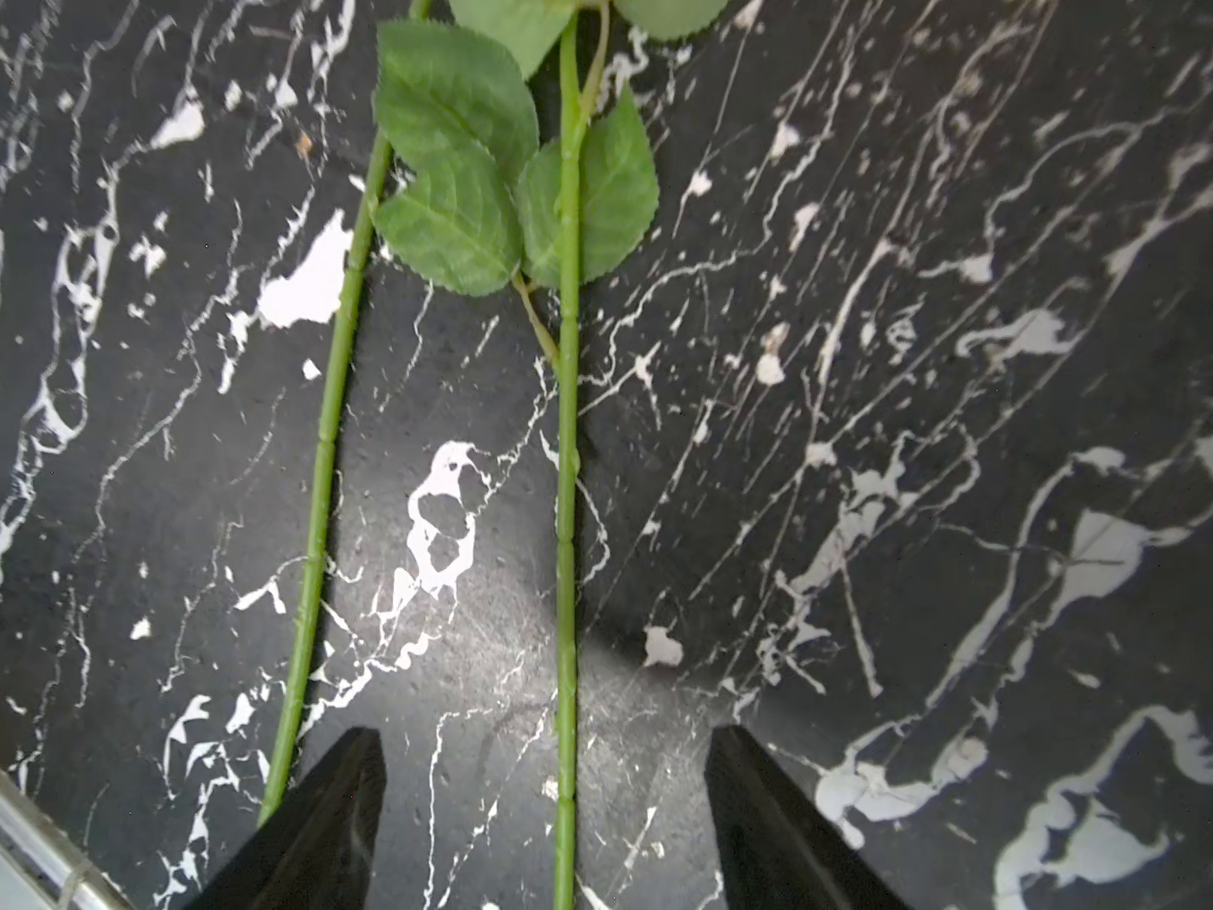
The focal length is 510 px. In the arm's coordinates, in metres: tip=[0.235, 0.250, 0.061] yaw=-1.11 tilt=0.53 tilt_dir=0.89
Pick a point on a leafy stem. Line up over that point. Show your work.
Leafy stem: pixel (565, 513)
Where the gripper would land: (591, 657)
Offset right in the image ≈ -0.007 m
Offset up in the image ≈ 0.038 m
Image right, in the arm's axes = (cos(yaw), sin(yaw)) = (cos(-1.11), sin(-1.11)) = (0.445, -0.896)
Image up, in the arm's axes = (-sin(yaw), cos(yaw)) = (0.896, 0.445)
Move = offset right · image right + offset up · image up = -0.007 · (0.445, -0.896) + 0.038 · (0.896, 0.445) = (0.031, 0.023) m
Target = tip + move = (0.235, 0.250) + (0.031, 0.023) = (0.266, 0.273) m
Length of the move = √(0.031² + 0.023²) = 0.039 m
Lined up already (within 0.02 m)? 0.039 ≥ 0.02, so no
